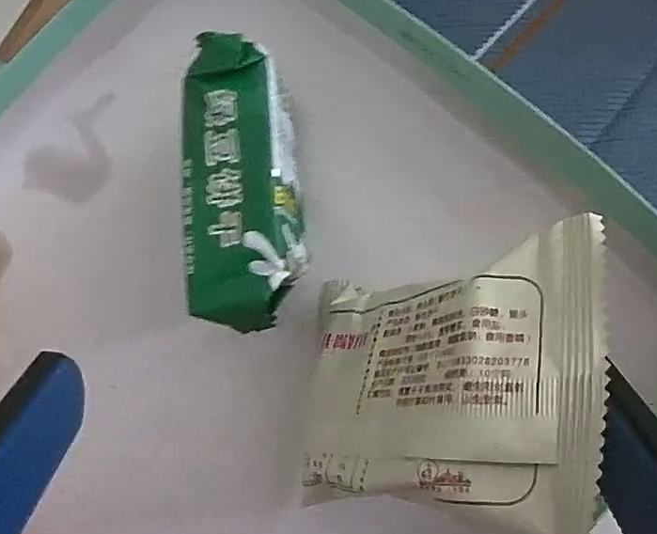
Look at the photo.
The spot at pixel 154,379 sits 7 inches from the camera.
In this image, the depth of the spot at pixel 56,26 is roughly 7 inches.
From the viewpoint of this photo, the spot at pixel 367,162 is 7 inches away.
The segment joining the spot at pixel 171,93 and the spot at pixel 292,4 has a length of 2 inches.
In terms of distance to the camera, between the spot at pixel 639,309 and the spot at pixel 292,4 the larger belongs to the spot at pixel 292,4.
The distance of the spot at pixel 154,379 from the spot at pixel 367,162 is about 4 inches.
